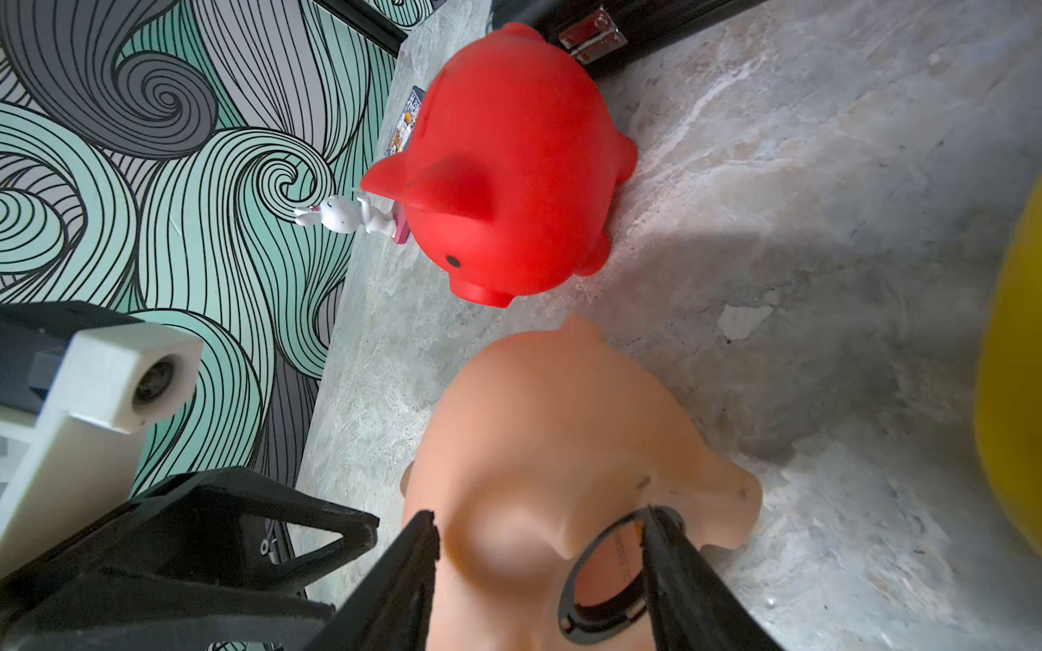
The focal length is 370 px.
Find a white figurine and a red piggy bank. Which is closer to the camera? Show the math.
White figurine: pixel (345, 215), depth ≈ 36.8 cm
Red piggy bank: pixel (504, 177), depth ≈ 15.3 cm
Comparison: 15.3 < 36.8
Answer: red piggy bank
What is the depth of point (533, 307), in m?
0.238
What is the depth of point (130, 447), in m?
0.145
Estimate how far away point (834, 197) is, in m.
0.135
